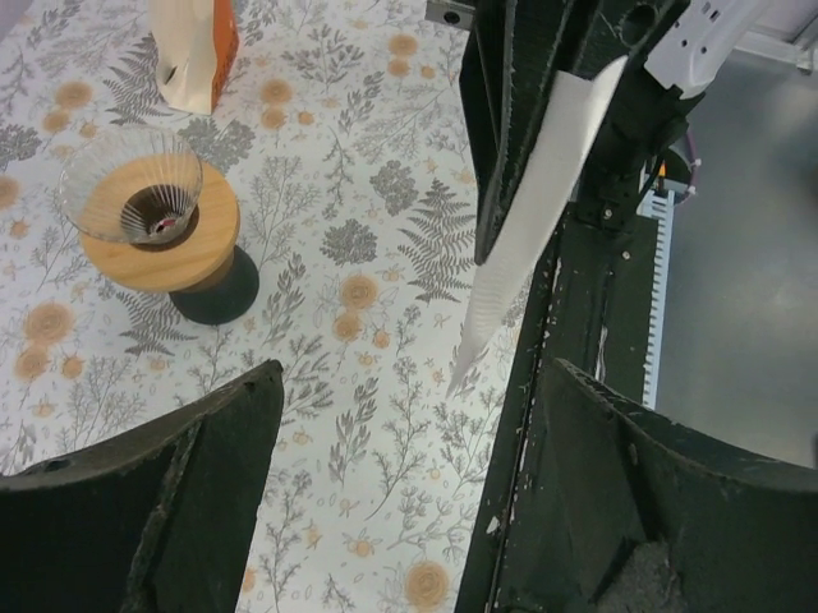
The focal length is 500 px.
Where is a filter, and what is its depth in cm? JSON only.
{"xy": [129, 188], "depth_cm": 38.5}
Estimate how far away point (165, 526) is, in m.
0.080
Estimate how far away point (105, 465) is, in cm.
7.4
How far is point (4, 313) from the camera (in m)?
0.501
